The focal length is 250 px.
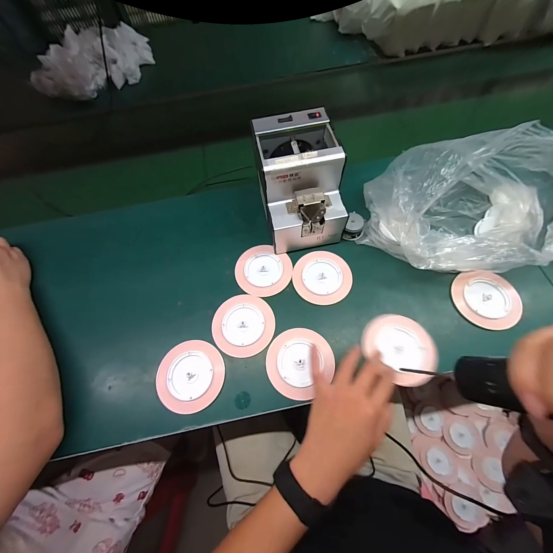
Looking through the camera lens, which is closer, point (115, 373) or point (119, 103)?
point (115, 373)

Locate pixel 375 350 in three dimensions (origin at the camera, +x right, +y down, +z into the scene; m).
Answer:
(0.150, 0.113, 0.376)

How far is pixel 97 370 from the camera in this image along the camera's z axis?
0.39 metres

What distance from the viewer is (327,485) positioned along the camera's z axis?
0.27 metres

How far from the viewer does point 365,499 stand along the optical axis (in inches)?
15.52

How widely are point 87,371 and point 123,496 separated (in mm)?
288

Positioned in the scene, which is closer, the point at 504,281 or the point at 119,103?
the point at 504,281

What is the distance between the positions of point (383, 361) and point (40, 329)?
553 millimetres

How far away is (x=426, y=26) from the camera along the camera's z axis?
0.69m

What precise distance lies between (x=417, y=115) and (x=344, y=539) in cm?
126.2

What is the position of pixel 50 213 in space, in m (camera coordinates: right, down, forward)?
(-0.487, -0.137, 0.534)

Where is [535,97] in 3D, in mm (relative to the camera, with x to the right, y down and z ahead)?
(895, -618, 857)

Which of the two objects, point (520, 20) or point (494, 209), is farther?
point (520, 20)

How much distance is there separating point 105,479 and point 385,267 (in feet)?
2.18

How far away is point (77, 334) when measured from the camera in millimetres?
408

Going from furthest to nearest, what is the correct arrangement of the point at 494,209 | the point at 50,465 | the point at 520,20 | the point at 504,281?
the point at 520,20
the point at 50,465
the point at 494,209
the point at 504,281

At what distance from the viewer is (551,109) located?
34.59 inches

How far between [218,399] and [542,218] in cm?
58.9

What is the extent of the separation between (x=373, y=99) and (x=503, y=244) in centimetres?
83.0

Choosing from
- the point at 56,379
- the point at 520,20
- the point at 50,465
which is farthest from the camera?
the point at 520,20

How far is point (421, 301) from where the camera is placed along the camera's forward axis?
41.4 cm

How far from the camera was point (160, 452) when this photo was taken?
53.7 cm

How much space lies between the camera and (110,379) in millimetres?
385
